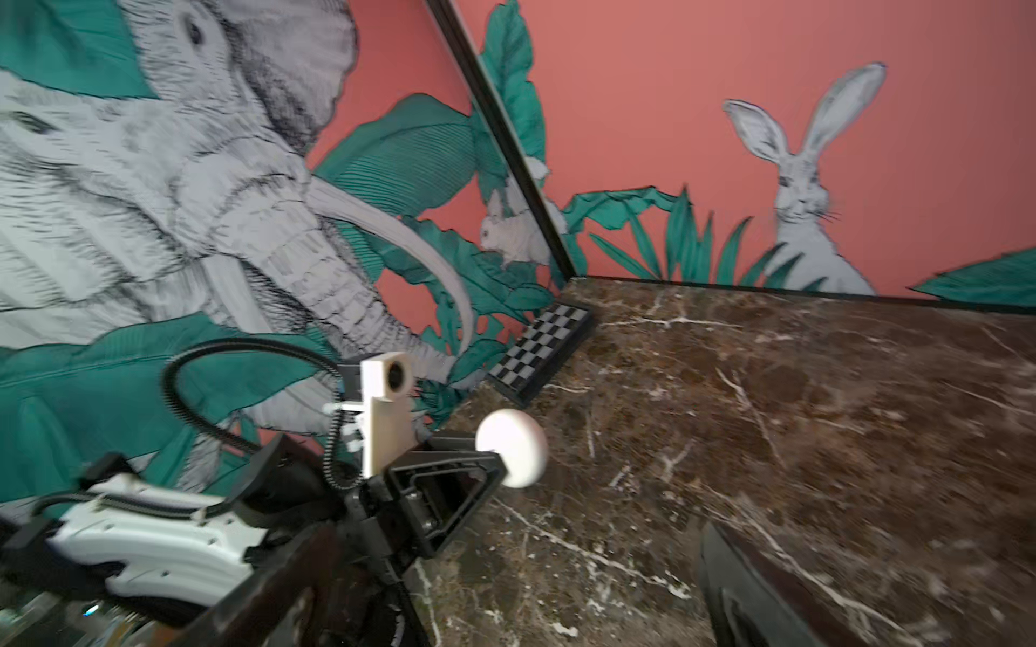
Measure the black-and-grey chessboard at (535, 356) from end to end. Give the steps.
True span: about 24.9 cm
Edges: (502, 394), (580, 305)
Span in the image = sqrt((580 - 502)^2 + (394 - 305)^2) = 118 px
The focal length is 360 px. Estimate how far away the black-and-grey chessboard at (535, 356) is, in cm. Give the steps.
Depth = focal length * true span / span in the image = 360 * 24.9 / 118 = 76.0 cm
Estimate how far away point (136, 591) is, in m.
0.334
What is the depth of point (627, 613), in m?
0.402
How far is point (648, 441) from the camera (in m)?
0.533
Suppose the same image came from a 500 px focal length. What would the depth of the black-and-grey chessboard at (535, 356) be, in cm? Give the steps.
Depth = focal length * true span / span in the image = 500 * 24.9 / 118 = 105.5 cm
